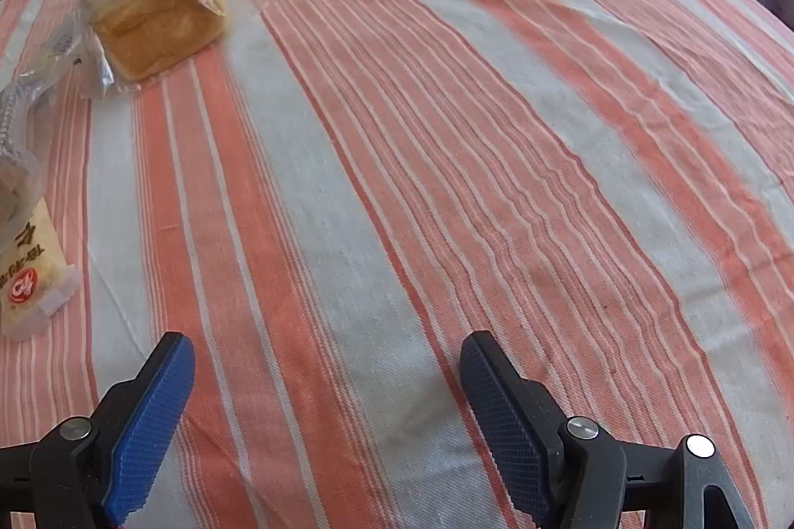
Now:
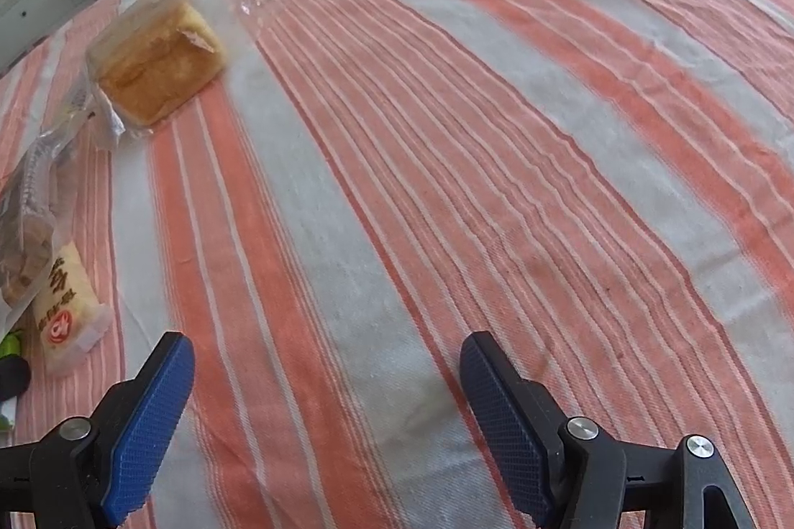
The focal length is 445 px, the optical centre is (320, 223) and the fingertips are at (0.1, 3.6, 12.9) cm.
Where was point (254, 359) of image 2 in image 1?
[242, 343]
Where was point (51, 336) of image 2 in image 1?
[12, 294]
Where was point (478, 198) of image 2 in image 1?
[486, 202]
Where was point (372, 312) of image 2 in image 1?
[375, 305]
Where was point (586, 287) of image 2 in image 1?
[586, 302]
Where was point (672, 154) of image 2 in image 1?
[669, 188]
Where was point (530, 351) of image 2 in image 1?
[530, 358]
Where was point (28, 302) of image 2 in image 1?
out of view
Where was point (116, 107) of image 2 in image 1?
[108, 55]
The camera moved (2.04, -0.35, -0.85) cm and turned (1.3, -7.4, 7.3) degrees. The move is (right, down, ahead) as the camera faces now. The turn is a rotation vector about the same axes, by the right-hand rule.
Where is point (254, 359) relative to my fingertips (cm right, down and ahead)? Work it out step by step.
In image 1: (242, 343)
Lens distortion: small
Without the rotation = (242, 343) rotated by (-1.3, 7.4, -7.3) degrees = (316, 358)
Parallax in x = 316 - 254 = 62 px
Pixels from centre = 316 - 320 = -4 px
Depth = (focal length × move right - pixels from centre × move ahead) / parallax = (445 × 2.04 - (-4) × (-0.85)) / 62 = (907.8 - 3.4) / 62 = 904.4 / 62 = 14.6 cm
Right of the camera ≈ -2.3 cm
Down from the camera ≈ 4.6 cm
From the fingertips = (right, down, depth) - fingertips = (-2.3, 4.6, 14.6) - (0.1, 3.6, 12.9) = (-2.4, 1.0, 1.7) cm
Would the fingertips close on that exact spot? maybe
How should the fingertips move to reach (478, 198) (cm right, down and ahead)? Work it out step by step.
In image 1: (486, 202)
Lens distortion: small
Without the rotation = (486, 202) rotated by (-1.3, 7.4, -7.3) degrees = (551, 185)
Parallax in x = 551 - 478 = 73 px
Pixels from centre = 551 - 320 = 231 px
Depth = (focal length × move right - pixels from centre × move ahead) / parallax = (445 × 2.04 - 231 × (-0.85)) / 73 = (907.8 - (-196.35)) / 73 = 1104.15 / 73 = 15.1 cm
Right of the camera ≈ 5.6 cm
Down from the camera ≈ -0.9 cm
From the fingertips = (right, down, depth) - fingertips = (5.6, -0.9, 15.1) - (0.1, 3.6, 12.9) = (5.5, -4.5, 2.2) cm
Would the fingertips close on that exact spot? no
